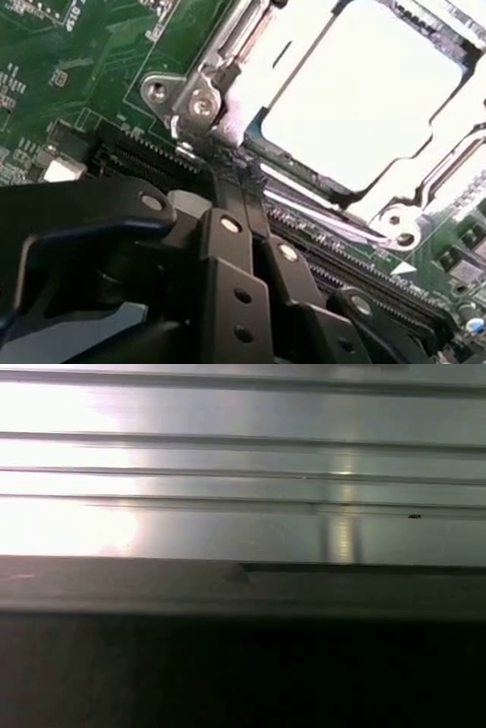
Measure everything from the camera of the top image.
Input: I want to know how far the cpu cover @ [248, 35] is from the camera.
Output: 13.9 cm
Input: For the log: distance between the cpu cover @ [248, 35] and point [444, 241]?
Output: 9.6 cm
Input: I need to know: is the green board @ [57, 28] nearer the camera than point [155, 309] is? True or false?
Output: false
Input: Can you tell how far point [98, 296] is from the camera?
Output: 10.4 cm
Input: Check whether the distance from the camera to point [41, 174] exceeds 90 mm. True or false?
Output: true
